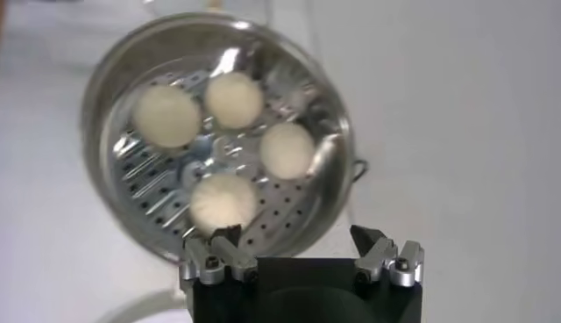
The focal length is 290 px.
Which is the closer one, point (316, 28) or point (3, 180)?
point (3, 180)

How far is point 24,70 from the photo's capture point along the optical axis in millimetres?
460

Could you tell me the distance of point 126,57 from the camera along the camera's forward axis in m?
0.306

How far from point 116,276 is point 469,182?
2.158ft

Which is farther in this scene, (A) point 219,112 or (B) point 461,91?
(B) point 461,91

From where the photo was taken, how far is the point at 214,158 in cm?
36.6

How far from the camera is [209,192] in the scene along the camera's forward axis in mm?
316

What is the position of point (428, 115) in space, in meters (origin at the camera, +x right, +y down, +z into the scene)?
(0.302, -0.099, 0.597)

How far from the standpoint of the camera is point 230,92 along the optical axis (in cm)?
36.1

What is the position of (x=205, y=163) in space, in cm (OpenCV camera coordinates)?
(-9.8, 0.1, 35.9)

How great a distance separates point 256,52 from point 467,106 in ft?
1.539

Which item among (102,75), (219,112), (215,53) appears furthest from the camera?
(215,53)

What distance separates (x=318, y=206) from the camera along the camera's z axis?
381mm

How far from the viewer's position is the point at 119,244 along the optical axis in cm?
41.9

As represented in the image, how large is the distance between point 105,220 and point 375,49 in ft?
1.961

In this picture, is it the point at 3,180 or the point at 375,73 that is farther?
the point at 375,73

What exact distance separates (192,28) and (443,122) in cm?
51.8

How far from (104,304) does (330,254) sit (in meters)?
0.366

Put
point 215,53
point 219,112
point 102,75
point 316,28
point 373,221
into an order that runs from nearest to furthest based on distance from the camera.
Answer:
point 102,75 < point 219,112 < point 215,53 < point 373,221 < point 316,28

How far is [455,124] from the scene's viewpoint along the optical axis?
0.597m

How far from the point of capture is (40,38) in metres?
0.489

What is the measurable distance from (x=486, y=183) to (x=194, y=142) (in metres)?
0.581

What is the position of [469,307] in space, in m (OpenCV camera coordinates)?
(0.335, 0.260, 0.512)
